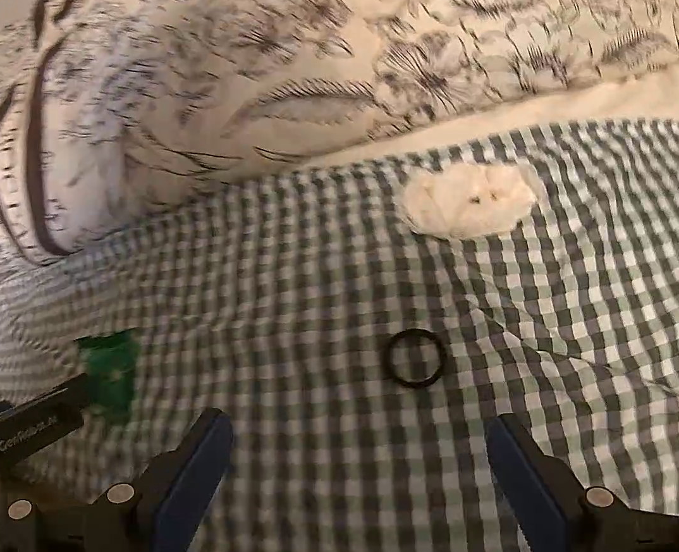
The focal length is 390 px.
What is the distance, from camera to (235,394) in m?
0.259

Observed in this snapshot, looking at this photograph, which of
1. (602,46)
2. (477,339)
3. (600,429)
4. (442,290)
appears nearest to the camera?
(600,429)

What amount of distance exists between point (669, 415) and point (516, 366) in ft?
0.346

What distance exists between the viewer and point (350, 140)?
1.117ft

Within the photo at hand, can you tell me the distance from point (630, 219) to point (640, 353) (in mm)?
103

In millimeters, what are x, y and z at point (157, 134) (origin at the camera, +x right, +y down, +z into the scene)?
(-177, -140, 332)

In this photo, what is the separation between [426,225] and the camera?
0.830 feet

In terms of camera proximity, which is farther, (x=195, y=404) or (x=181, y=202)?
(x=181, y=202)

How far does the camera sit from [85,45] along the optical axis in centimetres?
37.0

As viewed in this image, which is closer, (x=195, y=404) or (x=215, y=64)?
(x=195, y=404)

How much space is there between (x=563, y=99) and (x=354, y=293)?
0.929ft

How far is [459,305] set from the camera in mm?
240

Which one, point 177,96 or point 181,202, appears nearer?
point 177,96

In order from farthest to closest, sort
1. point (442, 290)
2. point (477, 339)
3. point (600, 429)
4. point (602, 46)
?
point (602, 46)
point (442, 290)
point (477, 339)
point (600, 429)

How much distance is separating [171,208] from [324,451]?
0.289 meters

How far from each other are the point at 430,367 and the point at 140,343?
0.825 feet

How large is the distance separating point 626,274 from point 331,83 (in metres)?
0.278

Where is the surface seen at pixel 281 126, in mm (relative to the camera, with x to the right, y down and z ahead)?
(-52, -134, 327)

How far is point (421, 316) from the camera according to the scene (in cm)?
24.5

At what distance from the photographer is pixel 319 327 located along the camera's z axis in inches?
10.41

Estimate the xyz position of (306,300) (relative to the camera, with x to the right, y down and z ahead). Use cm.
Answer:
(-2.4, 1.7, 28.0)

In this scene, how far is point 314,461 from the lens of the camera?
0.217m

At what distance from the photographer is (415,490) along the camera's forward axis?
0.189 m
